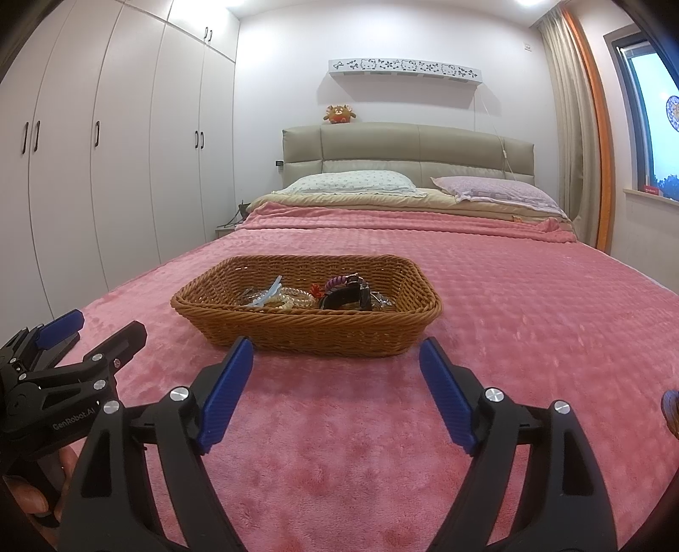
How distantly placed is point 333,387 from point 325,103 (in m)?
2.034

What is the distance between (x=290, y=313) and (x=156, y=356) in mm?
184

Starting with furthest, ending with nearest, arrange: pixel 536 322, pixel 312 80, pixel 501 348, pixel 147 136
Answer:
pixel 312 80 → pixel 147 136 → pixel 536 322 → pixel 501 348

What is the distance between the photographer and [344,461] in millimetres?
146

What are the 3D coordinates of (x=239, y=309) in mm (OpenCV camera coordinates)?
(-92, 31, 232)

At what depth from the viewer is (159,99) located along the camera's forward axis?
0.970 metres

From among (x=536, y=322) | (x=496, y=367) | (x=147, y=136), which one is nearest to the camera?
(x=496, y=367)

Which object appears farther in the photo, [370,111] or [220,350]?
[370,111]

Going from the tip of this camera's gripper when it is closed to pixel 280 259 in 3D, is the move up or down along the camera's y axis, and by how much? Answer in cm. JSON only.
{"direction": "up", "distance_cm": 6.2}

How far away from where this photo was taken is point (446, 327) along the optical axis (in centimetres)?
30.5

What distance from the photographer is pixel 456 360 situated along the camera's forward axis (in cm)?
24.2

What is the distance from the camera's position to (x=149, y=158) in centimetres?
103.8

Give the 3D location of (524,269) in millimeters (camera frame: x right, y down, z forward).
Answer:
(439, -15, 505)

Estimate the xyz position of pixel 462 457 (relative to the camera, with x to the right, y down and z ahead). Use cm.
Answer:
(8.8, 12.7, 13.6)

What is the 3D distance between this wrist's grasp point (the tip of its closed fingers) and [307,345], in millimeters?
133

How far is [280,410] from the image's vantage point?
0.191 meters

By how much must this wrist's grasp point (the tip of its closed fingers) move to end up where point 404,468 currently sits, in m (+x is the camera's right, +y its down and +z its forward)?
(0.043, 0.092, 0.006)

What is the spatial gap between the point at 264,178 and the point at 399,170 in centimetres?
106.1

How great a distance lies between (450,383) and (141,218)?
150.0cm

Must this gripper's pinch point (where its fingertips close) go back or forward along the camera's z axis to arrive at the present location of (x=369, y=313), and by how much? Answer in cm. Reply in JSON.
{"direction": "forward", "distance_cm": 9.5}

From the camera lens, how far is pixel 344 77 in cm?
158.4

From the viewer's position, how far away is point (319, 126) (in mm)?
1630

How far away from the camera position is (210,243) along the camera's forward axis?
78.9 centimetres

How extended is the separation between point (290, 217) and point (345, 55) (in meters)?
1.534

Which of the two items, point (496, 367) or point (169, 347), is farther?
point (169, 347)

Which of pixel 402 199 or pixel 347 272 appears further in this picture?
pixel 402 199

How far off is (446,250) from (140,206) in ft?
4.634
